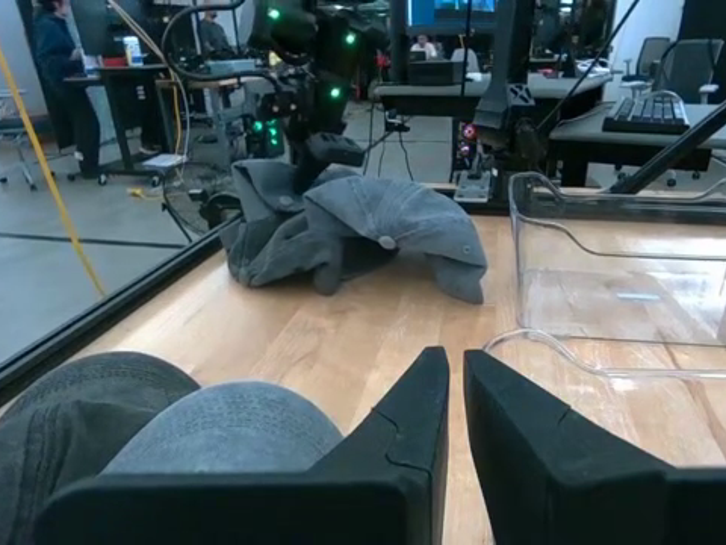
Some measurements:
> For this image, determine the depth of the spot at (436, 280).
about 52.8 cm
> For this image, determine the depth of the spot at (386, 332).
about 43.9 cm
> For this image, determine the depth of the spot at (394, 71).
about 117.9 cm
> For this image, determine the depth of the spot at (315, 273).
about 51.7 cm
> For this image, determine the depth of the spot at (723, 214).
about 64.1 cm
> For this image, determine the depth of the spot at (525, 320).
about 43.0 cm
